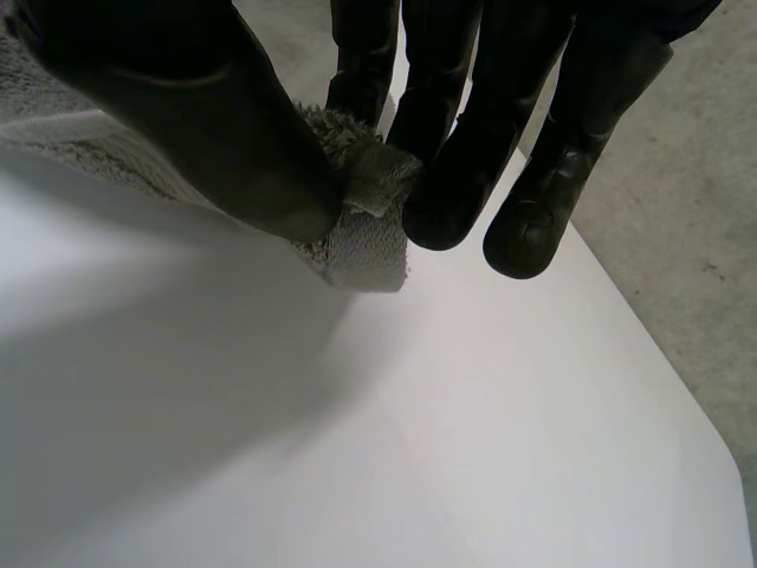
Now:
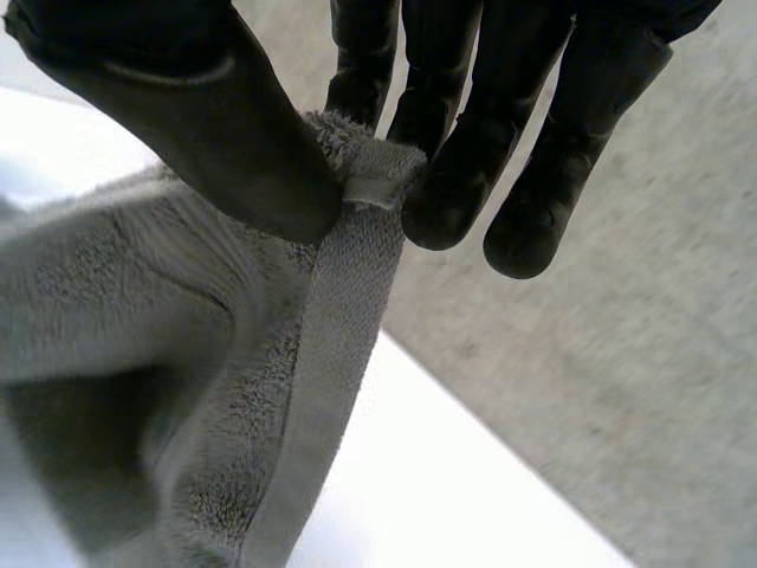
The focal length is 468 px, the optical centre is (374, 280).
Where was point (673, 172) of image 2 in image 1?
out of view
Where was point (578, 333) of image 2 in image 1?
[736, 156]
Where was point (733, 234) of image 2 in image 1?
out of view
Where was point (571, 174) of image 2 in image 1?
on the gripper
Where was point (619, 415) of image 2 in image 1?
[745, 255]
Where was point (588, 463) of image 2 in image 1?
[687, 298]
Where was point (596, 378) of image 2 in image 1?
[736, 210]
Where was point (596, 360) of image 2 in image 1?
[745, 190]
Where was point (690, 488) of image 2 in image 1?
out of view
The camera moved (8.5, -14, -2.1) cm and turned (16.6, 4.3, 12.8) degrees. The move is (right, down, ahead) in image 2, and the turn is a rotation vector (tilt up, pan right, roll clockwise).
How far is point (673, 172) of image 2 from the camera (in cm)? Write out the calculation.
Match in image 1: out of view, so can't triangulate
Estimated depth ~ 56.7 cm
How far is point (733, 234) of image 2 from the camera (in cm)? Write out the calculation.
Match in image 1: out of view, so can't triangulate
Estimated depth ~ 54.6 cm
